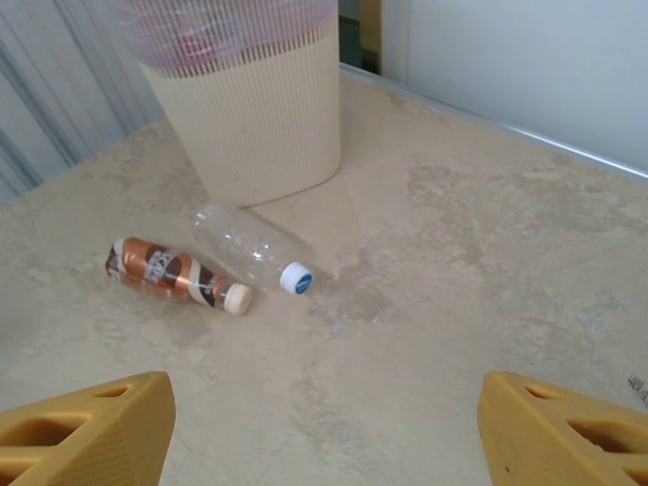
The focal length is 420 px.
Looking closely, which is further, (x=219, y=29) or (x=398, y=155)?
(x=398, y=155)

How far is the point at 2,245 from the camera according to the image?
0.59m

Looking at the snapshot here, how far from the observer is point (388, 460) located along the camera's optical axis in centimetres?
35.5

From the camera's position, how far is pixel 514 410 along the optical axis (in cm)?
7.8

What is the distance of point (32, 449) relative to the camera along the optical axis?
2.44 inches

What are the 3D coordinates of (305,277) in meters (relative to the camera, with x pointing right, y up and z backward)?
(-0.019, -0.036, -0.442)

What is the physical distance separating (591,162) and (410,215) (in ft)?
0.85

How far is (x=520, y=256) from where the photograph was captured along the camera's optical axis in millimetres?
474

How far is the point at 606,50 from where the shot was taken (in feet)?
1.80

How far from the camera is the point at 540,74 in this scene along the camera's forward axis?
0.63 metres

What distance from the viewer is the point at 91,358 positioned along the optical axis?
452mm

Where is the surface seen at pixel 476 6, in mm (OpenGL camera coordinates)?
(234, 364, -642)

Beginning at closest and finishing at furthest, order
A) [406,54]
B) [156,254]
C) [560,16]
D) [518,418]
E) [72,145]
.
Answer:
[518,418] < [156,254] < [560,16] < [72,145] < [406,54]

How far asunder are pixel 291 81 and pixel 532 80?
408 millimetres

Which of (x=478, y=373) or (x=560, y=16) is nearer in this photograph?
(x=478, y=373)

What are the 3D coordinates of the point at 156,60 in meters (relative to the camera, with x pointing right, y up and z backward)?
(-0.162, 0.177, -0.405)

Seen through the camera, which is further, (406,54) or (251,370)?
(406,54)

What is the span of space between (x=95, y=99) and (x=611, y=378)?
32.95 inches

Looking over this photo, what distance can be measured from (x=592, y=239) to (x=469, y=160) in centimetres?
18.9

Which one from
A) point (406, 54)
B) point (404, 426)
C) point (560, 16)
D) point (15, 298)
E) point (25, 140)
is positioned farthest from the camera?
point (406, 54)

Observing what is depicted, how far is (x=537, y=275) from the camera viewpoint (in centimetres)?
45.5

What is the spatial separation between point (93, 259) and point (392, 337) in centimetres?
39.6

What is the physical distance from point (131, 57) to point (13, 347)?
1.711ft
